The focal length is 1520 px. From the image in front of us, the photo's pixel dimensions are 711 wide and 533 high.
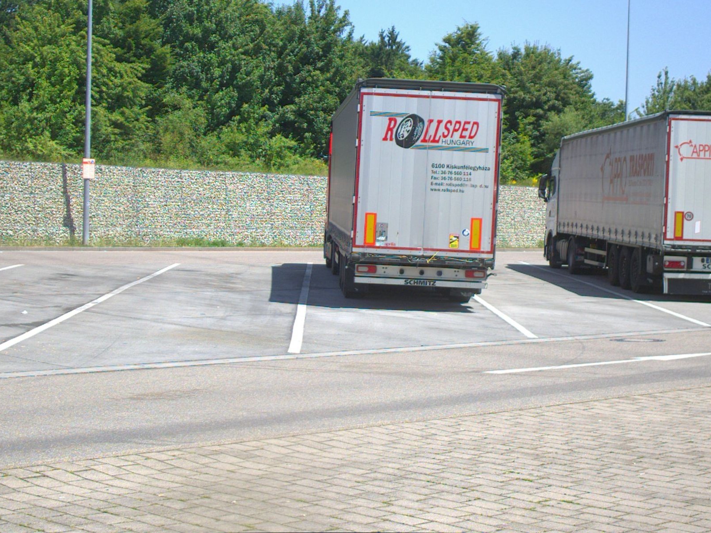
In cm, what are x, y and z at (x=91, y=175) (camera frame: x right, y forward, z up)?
(-848, 4870, 291)

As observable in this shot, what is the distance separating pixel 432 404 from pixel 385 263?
15441 millimetres

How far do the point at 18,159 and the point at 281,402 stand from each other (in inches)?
1379

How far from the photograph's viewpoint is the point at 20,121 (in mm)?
49829

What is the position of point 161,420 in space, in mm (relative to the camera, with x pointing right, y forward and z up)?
(-1504, 11806, -1192)

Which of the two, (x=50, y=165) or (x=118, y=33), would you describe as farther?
(x=118, y=33)

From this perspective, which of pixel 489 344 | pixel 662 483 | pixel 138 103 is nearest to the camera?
pixel 662 483

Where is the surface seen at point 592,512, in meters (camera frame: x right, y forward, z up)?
(1.21, 7.81, -1.25)

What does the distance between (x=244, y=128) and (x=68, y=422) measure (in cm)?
4542

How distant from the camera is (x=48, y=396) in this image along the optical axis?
13.6 meters

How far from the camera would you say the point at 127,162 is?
168ft

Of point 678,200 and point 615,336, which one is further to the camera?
point 678,200

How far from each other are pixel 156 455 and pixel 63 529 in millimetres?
2038

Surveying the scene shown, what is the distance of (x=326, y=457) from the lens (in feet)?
30.7

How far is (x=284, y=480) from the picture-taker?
8425 mm

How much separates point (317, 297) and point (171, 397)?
15171 mm

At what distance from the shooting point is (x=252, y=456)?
9205 mm

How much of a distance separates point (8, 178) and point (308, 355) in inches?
1160

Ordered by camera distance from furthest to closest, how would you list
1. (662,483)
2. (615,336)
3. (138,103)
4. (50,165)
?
(138,103) → (50,165) → (615,336) → (662,483)

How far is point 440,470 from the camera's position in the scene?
8937 millimetres

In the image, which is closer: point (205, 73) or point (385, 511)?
point (385, 511)

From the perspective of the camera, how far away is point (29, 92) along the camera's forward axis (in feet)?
169

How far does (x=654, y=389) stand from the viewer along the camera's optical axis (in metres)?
14.7
